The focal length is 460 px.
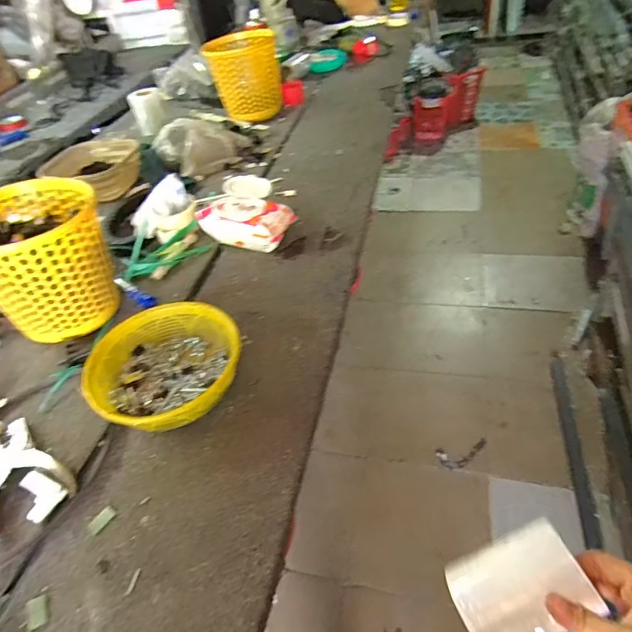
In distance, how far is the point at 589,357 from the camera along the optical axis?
1.96 metres

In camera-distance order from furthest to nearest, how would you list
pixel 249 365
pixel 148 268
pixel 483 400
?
pixel 483 400 → pixel 148 268 → pixel 249 365

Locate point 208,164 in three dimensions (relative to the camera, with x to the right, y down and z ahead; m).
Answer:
(-0.270, -0.380, 1.146)

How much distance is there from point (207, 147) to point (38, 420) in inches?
31.15

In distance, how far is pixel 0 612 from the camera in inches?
17.89

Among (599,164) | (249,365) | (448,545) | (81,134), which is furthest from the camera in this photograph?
(599,164)

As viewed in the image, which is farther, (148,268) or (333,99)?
(333,99)

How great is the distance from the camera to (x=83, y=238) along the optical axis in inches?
25.22

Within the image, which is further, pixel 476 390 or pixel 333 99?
pixel 476 390

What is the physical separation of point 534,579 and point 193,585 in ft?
1.03

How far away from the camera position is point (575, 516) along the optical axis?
57.24 inches

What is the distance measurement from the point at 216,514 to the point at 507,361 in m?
1.89

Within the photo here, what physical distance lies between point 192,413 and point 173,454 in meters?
0.06

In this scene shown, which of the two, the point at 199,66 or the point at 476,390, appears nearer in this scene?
the point at 199,66

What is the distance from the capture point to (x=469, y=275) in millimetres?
2484

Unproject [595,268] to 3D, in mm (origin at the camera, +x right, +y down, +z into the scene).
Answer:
(1510, -254, 2457)

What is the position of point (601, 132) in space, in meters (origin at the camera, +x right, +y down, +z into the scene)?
(1.408, -0.904, 2.246)

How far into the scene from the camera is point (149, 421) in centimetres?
53.3

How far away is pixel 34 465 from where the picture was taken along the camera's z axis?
548 mm

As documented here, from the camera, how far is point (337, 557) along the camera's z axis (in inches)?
57.51

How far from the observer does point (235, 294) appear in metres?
0.76

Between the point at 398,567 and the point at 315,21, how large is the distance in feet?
7.03

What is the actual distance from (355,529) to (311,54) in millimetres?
1711
